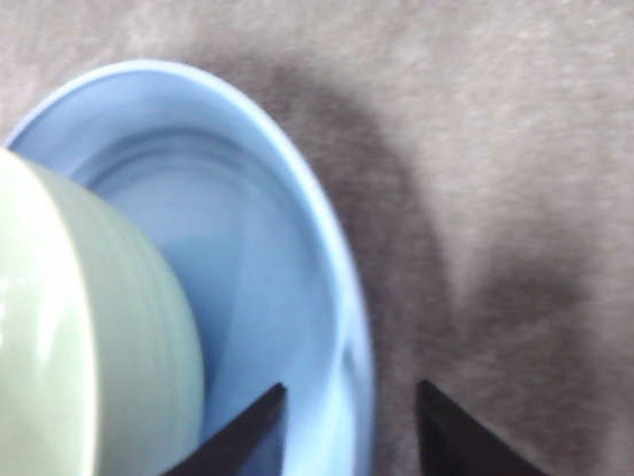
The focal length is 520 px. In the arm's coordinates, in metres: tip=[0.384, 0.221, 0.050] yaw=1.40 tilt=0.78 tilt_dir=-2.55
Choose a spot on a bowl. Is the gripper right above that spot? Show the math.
Bowl: pixel (90, 377)
Where the gripper would land: (372, 397)
Offset right in the image ≈ -0.029 m
Offset up in the image ≈ 0.005 m
Image right, in the arm's axes = (cos(yaw), sin(yaw)) = (cos(1.40), sin(1.40)) = (0.170, 0.985)
Image up, in the arm's axes = (-sin(yaw), cos(yaw)) = (-0.985, 0.170)
Move = offset right × image right + offset up × image up = -0.029 × (0.170, 0.985) + 0.005 × (-0.985, 0.170) = (-0.010, -0.028) m
New position = tip + move = (0.384, 0.221) + (-0.010, -0.028) = (0.374, 0.193) m
Length of the move = √((-0.010)² + (-0.028)²) = 0.030 m
Lined up (within 0.02 m)? 0.030 ≥ 0.02, so no
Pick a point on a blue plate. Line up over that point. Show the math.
Blue plate: pixel (159, 137)
Where the gripper would land: (372, 397)
Offset right in the image ≈ -0.078 m
Offset up in the image ≈ 0.083 m
Image right, in the arm's axes = (cos(yaw), sin(yaw)) = (cos(1.40), sin(1.40)) = (0.170, 0.985)
Image up, in the arm's axes = (-sin(yaw), cos(yaw)) = (-0.985, 0.170)
Move = offset right × image right + offset up × image up = -0.078 × (0.170, 0.985) + 0.083 × (-0.985, 0.170) = (-0.095, -0.063) m
New position = tip + move = (0.384, 0.221) + (-0.095, -0.063) = (0.289, 0.158) m
Length of the move = √((-0.095)² + (-0.063)²) = 0.114 m
Lined up to begin with (within 0.02 m)? 0.114 ≥ 0.02, so no
